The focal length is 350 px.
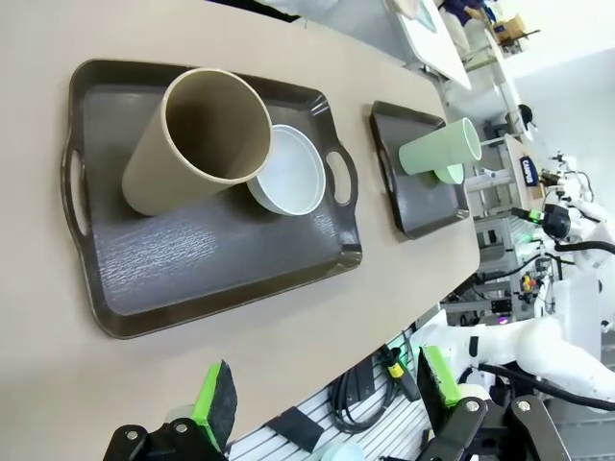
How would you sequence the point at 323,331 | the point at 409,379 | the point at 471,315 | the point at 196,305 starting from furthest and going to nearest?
the point at 471,315
the point at 409,379
the point at 323,331
the point at 196,305

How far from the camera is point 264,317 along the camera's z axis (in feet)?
1.39

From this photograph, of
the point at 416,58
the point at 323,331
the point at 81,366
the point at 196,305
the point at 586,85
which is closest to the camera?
the point at 81,366

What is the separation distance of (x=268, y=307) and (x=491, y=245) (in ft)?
8.56

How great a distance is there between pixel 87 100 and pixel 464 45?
390.3 cm

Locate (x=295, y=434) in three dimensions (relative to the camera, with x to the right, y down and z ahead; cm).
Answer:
(-2.1, 37.1, 57.8)

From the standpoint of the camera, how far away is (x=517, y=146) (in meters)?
2.10

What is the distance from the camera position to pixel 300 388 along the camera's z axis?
1.452 feet

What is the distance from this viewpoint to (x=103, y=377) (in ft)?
0.91

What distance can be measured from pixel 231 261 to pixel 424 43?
1140mm

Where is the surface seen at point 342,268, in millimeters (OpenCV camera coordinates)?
(52, 48, 502)

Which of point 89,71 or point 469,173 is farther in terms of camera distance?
point 469,173

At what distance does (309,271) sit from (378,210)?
222 millimetres

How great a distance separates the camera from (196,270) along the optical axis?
368 millimetres

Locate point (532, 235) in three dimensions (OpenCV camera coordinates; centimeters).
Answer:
(181.4, 0.2, 239.9)

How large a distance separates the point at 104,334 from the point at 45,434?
0.12 meters

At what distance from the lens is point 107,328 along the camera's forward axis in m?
0.27

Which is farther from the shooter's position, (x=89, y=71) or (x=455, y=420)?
(x=89, y=71)

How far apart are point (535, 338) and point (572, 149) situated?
4.39 meters

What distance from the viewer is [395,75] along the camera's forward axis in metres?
0.80

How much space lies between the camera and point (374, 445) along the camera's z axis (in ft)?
2.43

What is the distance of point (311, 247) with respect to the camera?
49.5 centimetres

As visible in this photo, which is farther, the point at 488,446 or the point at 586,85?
the point at 586,85
